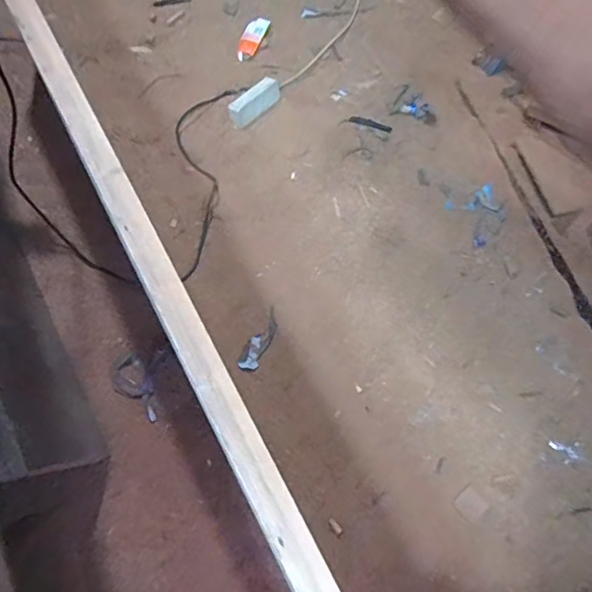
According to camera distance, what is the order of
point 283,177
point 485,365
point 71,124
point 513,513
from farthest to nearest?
point 283,177, point 485,365, point 513,513, point 71,124

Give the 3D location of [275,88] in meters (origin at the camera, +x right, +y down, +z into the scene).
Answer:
(-0.052, -0.539, 1.370)

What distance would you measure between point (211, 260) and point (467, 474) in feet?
2.282

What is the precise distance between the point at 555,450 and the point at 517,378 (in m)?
0.159

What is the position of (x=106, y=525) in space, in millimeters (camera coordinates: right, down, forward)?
(-337, 408, 967)

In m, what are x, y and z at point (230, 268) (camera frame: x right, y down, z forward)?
(-0.144, -0.063, 1.185)

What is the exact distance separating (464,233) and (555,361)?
35.6 centimetres

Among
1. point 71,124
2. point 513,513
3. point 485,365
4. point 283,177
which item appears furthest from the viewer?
point 283,177

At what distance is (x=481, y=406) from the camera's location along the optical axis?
1.114m

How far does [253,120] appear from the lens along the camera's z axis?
1.367 meters

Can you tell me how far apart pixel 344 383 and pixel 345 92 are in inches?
31.58

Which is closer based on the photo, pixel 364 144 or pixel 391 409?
pixel 391 409

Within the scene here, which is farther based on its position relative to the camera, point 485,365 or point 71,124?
point 485,365

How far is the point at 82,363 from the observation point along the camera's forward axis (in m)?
1.051

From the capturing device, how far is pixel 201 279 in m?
1.170

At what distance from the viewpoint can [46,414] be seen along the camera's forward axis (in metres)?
0.941

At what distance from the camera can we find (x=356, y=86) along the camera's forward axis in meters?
1.451

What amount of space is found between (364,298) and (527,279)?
39.1cm

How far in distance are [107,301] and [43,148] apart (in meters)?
0.479

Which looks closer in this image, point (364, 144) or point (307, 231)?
point (307, 231)

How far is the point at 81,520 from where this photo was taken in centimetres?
94.9

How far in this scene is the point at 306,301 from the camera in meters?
1.158

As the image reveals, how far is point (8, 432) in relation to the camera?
0.810 meters
